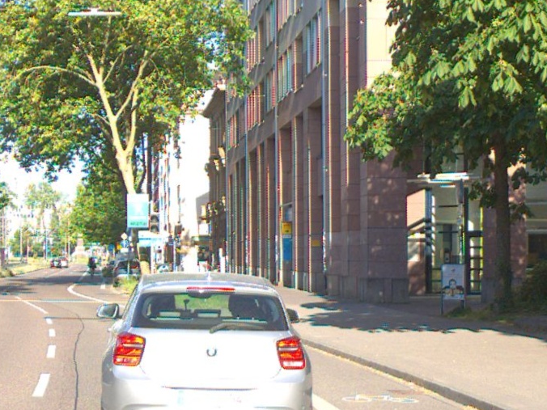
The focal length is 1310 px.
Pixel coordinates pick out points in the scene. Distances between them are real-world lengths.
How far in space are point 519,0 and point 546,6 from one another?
65 centimetres

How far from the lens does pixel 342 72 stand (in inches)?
1805

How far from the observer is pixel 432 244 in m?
48.4

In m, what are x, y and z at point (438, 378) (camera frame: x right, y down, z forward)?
(2.10, 2.11, 16.58)

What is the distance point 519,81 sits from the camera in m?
19.3

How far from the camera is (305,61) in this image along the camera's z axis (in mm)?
54888

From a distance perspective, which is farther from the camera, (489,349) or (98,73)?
(98,73)

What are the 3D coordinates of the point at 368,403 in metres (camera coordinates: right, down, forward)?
(1.05, 2.11, 14.45)

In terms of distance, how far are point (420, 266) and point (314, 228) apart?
22.6 feet

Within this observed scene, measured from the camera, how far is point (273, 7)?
6605cm

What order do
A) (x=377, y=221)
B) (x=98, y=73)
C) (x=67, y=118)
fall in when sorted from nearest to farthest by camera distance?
(x=377, y=221), (x=98, y=73), (x=67, y=118)

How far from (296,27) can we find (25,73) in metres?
13.5

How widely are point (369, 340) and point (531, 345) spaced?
12.6 ft

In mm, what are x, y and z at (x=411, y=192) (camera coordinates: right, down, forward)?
(5137, -432, 48717)

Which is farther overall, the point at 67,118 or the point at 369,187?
the point at 67,118

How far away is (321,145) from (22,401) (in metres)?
40.7

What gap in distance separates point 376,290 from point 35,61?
98.0 feet

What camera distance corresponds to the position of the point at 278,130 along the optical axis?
6400 cm

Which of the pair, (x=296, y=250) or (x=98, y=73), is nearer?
(x=296, y=250)

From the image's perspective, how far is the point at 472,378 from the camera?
16377 mm

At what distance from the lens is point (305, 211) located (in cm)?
5790

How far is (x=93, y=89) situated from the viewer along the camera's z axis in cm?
7401

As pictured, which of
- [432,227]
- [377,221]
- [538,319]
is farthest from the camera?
[432,227]
